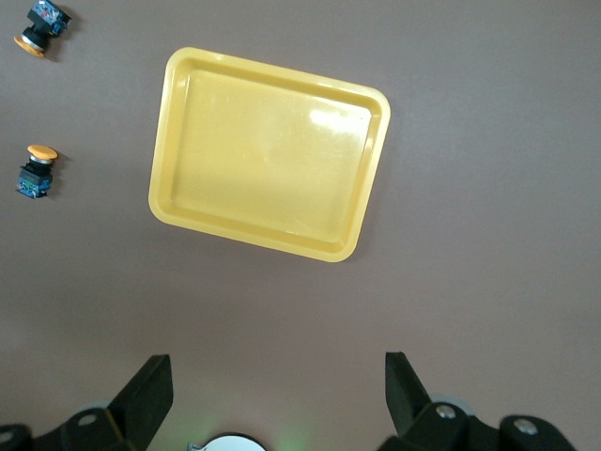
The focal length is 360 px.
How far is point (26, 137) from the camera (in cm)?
59.0
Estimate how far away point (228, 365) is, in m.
0.644
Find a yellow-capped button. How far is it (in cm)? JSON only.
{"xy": [42, 152], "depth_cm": 56.9}
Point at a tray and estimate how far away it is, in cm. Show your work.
Pixel: (268, 149)
Edges: (157, 130), (372, 180)
Size in the image = √((372 - 157)² + (180 - 130)²) = 221 px
True size ≈ 33.1 cm
Distance from the camera = focal length · true size / size in the image = 360 · 33.1 / 221 = 53.9 cm
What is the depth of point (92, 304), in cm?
64.0
